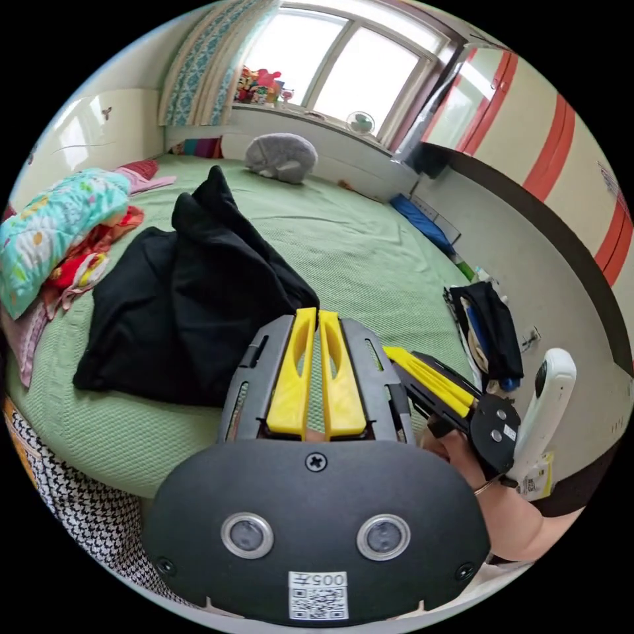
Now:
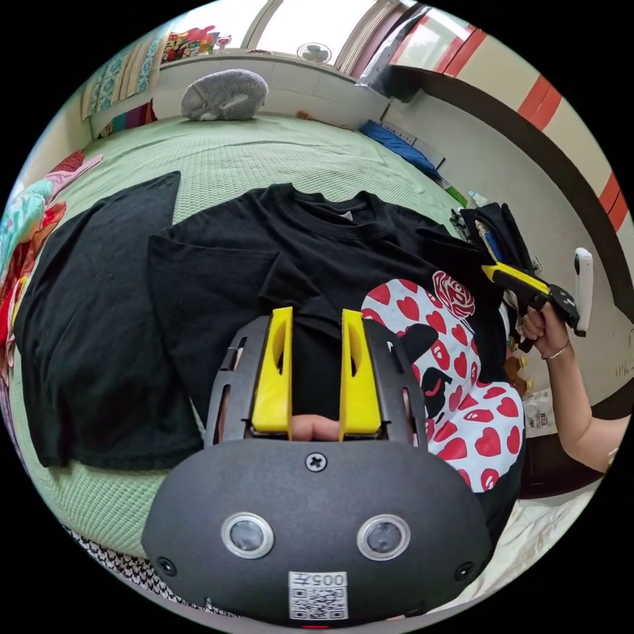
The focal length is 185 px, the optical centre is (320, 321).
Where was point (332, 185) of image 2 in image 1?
[345, 265]
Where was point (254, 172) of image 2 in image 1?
[293, 248]
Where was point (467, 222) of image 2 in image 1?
[454, 298]
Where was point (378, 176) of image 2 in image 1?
[387, 256]
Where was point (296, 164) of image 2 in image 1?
[323, 245]
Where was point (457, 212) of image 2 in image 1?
[448, 289]
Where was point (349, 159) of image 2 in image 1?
[366, 240]
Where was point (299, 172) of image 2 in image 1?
[323, 253]
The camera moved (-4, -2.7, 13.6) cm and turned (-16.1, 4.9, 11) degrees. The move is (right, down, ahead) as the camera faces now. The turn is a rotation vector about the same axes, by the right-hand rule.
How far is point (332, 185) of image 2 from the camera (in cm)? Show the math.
Same point in image 1: (345, 265)
Lens distortion: too large to triangulate
Depth by eye ≈ 31.4 cm
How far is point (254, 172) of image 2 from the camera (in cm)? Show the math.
Same point in image 1: (293, 248)
Lens distortion: too large to triangulate
Depth by eye ≈ 25.8 cm
